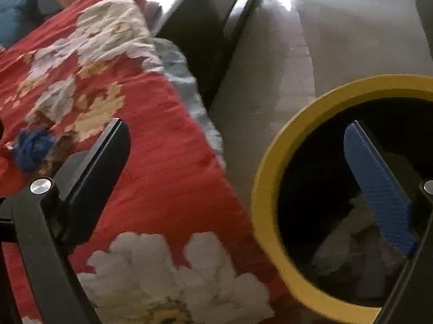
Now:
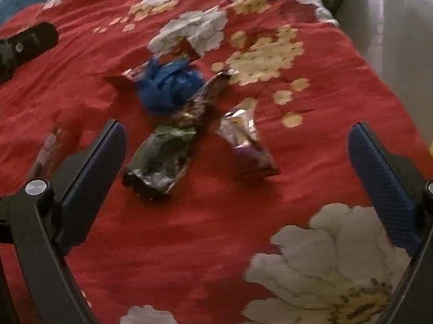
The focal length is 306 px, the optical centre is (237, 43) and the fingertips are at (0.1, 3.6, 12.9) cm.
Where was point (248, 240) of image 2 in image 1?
[75, 263]
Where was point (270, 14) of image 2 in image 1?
[105, 74]
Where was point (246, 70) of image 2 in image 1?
[83, 128]
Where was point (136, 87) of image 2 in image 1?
[13, 155]
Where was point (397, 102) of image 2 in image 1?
[197, 136]
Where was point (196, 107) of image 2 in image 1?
[48, 165]
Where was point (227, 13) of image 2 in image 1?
[75, 80]
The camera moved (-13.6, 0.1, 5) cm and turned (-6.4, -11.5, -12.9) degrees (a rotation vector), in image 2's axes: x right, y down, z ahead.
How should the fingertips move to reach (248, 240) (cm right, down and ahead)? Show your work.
Match in image 1: (75, 263)
Lens distortion: too large to triangulate
Depth ~ 17.0 cm
Right of the camera ~ 0.7 cm
Down from the camera ~ 12.9 cm
Offset = (right, down, depth) - fingertips = (0.7, 12.9, 17.0) - (0.1, 3.6, 12.9) = (0.6, 9.3, 4.1) cm
Would closing now pinch that exact spot? no
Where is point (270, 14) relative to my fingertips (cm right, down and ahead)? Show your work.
Match in image 1: (105, 74)
Lens distortion: too large to triangulate
Depth ~ 35.7 cm
Right of the camera = (x - centre x) * depth / focal length = (270 - 237) * 35.7 / 306 = 3.9 cm
Down from the camera = (y - centre y) * depth / focal length = (14 - 43) * 35.7 / 306 = -3.4 cm
Offset = (right, down, depth) - fingertips = (3.9, -3.4, 35.7) - (0.1, 3.6, 12.9) = (3.8, -7.0, 22.8) cm
Would closing now pinch that exact spot? no
